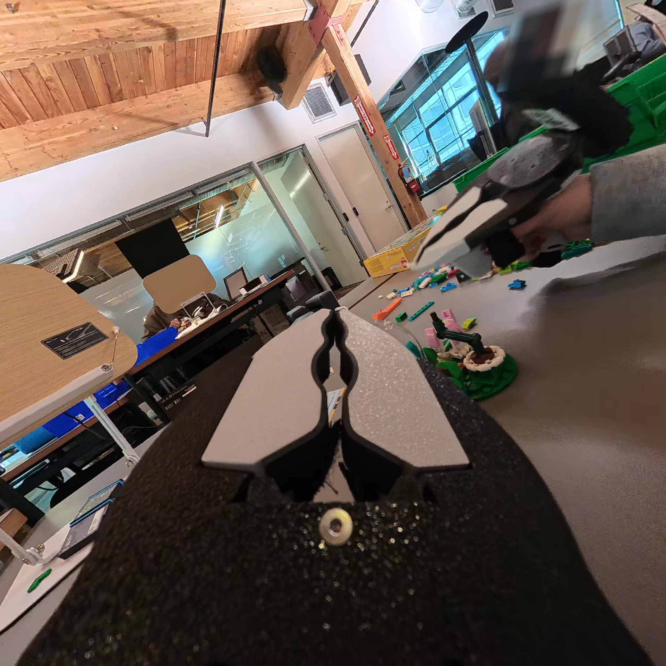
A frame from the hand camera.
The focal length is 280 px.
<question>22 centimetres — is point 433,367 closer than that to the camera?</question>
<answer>Yes</answer>
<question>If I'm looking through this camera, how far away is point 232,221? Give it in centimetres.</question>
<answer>401 centimetres</answer>
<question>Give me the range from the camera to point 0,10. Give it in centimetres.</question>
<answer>191 centimetres</answer>
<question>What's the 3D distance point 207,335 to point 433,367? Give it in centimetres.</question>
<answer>188 centimetres</answer>
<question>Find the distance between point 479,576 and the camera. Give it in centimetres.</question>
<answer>4 centimetres</answer>
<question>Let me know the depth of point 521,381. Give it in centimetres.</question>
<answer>20 centimetres</answer>
